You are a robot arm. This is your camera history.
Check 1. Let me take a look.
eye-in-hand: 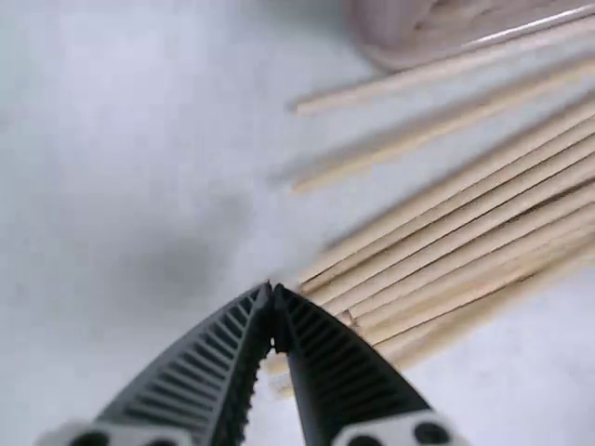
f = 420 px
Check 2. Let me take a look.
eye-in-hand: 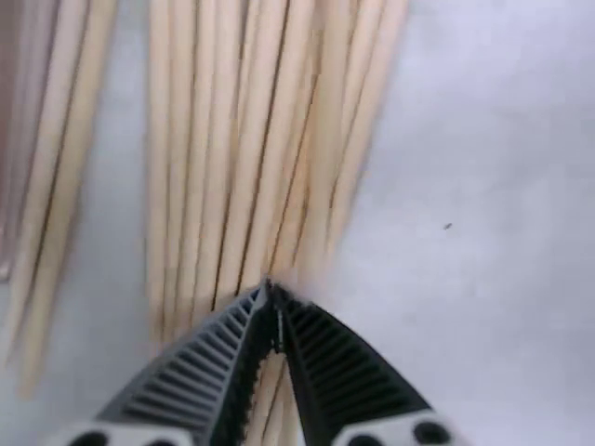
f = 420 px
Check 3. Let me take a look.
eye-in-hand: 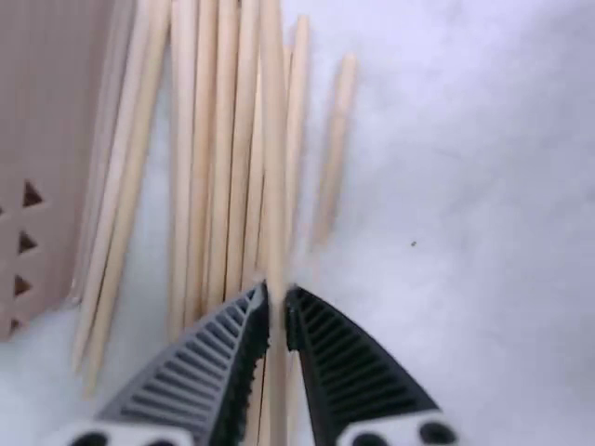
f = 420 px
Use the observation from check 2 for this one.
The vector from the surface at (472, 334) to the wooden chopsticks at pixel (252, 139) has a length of 10 cm.
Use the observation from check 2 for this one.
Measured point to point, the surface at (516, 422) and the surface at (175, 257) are 14 cm apart.
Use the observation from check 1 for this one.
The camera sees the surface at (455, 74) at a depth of 15 cm.
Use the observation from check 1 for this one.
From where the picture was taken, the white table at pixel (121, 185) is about 16 cm away.
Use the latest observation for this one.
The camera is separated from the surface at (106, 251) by 17 cm.
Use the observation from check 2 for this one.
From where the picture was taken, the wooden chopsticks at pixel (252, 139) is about 14 cm away.
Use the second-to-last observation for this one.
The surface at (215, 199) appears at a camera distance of 14 cm.
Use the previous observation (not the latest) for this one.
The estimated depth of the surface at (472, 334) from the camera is 14 cm.
